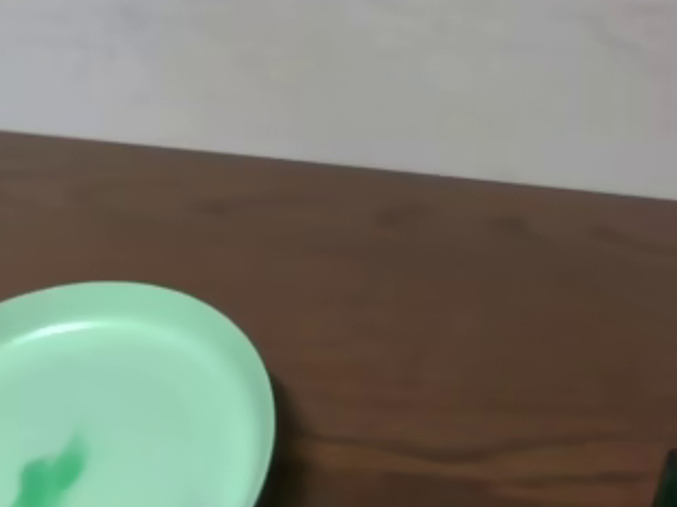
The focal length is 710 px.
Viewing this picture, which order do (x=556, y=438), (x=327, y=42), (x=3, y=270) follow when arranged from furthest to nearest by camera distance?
(x=327, y=42)
(x=3, y=270)
(x=556, y=438)

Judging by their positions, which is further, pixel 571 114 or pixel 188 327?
pixel 571 114

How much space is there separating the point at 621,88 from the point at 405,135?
6.85 inches

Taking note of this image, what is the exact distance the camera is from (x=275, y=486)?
312 millimetres

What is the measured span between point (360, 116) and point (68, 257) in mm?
273

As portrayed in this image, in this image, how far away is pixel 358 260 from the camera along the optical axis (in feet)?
1.609

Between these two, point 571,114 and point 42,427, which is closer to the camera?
point 42,427

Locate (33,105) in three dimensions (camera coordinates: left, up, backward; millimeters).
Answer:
(279, 135, -628)

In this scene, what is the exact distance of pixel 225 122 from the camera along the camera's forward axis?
0.621 meters

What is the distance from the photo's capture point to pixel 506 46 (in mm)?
566

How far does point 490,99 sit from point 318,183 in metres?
0.157

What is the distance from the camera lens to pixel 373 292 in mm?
456

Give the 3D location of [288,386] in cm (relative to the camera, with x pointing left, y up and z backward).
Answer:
(2.7, -7.0, -37.0)

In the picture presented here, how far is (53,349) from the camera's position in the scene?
327mm

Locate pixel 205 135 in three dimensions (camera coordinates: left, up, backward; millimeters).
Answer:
(120, 106, -628)

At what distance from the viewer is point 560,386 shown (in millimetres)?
390

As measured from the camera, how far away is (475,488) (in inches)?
12.67

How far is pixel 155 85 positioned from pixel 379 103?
196 millimetres

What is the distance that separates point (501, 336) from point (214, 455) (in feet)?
0.681

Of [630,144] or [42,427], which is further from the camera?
[630,144]

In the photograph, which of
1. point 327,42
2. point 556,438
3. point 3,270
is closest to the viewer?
point 556,438

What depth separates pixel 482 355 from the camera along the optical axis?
0.407m

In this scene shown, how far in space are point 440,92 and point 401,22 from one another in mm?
66
